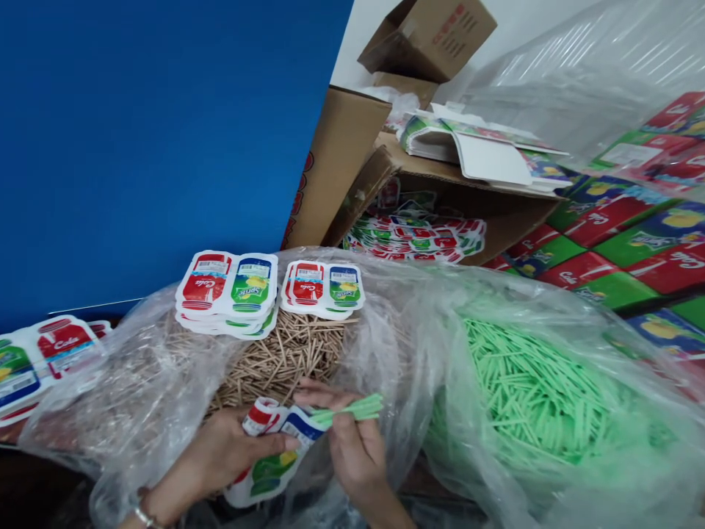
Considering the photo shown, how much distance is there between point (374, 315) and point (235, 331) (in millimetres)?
209

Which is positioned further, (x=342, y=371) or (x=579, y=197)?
(x=579, y=197)

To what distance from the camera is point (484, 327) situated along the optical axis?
0.490m

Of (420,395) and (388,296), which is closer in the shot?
(420,395)

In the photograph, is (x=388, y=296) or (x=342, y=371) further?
(x=388, y=296)

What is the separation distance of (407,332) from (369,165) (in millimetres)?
473

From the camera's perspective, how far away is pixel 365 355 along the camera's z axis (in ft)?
1.064

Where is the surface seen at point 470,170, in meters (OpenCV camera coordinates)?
(0.191, -0.213, 0.460)

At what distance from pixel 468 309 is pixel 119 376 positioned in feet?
1.762

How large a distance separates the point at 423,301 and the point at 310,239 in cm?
27.9

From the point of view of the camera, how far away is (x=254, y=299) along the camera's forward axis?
294 millimetres

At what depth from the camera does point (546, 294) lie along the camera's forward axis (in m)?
0.488

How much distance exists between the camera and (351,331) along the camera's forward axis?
0.365 meters

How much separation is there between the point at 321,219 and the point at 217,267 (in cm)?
25.6

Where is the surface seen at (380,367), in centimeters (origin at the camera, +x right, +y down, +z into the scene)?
(3.1, 17.8, 32.4)

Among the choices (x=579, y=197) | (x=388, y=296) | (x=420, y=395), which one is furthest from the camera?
(x=579, y=197)

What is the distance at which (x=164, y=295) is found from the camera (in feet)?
0.984

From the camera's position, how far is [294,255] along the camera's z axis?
45.2 centimetres

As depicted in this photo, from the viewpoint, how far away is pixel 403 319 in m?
0.397

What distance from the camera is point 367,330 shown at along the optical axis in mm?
347

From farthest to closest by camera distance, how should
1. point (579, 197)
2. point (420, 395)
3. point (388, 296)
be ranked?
point (579, 197), point (388, 296), point (420, 395)

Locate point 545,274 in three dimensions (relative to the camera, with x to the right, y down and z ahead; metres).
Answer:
(0.412, 0.029, 0.651)

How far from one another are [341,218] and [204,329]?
471mm
